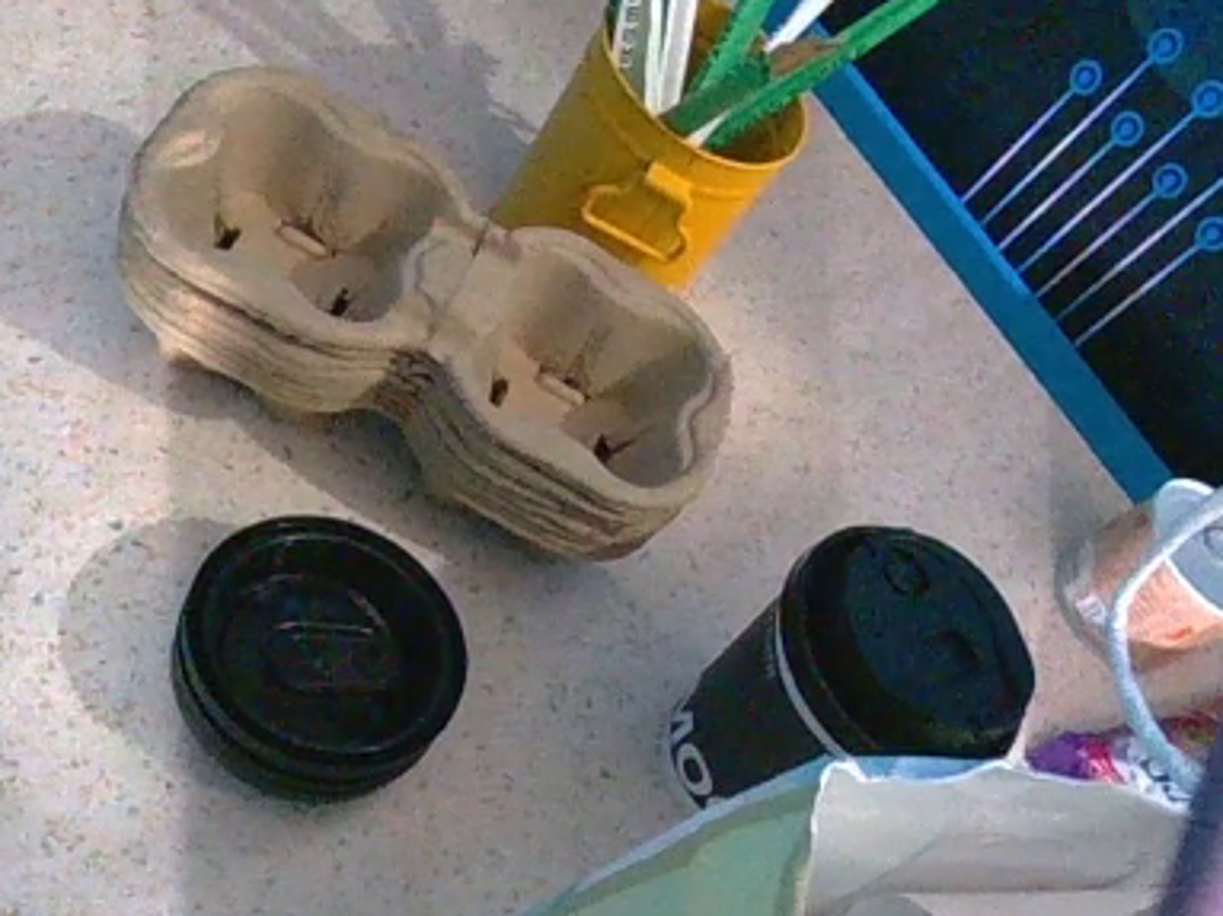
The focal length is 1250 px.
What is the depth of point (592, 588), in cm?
49.1
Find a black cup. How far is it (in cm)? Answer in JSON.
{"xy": [892, 649], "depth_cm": 37.2}
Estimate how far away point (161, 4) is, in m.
0.532
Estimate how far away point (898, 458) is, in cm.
60.7
